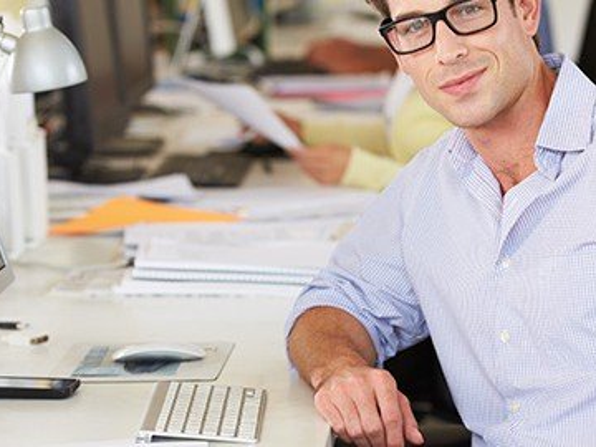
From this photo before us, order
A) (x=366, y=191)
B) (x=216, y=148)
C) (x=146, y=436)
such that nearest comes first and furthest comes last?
(x=146, y=436)
(x=366, y=191)
(x=216, y=148)

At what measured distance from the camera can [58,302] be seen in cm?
230

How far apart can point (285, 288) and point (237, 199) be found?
63 cm

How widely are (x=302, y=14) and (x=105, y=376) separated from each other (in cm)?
586

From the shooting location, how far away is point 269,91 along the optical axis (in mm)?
4745

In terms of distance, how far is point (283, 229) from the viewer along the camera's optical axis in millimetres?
2605

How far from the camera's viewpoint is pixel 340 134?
3.60 m

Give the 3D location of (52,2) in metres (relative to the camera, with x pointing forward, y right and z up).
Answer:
(3.00, -0.46, 0.41)

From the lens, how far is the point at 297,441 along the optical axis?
65.9 inches

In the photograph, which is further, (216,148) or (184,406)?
(216,148)

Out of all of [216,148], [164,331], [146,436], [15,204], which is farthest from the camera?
[216,148]

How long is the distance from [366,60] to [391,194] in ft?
10.6

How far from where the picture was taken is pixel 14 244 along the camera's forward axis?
2.55m

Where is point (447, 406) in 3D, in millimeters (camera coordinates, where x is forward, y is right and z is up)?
(2251, 208, -255)

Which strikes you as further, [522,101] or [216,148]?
[216,148]

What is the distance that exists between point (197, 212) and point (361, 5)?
524 cm

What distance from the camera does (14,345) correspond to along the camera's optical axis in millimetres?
2054

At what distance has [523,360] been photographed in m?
1.79

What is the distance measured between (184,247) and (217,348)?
42 cm

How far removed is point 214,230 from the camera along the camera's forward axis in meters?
2.58

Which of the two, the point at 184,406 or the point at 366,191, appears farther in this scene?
the point at 366,191

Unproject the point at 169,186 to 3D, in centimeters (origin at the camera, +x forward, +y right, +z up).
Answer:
(298, -24, 7)

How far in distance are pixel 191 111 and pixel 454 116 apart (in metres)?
2.63
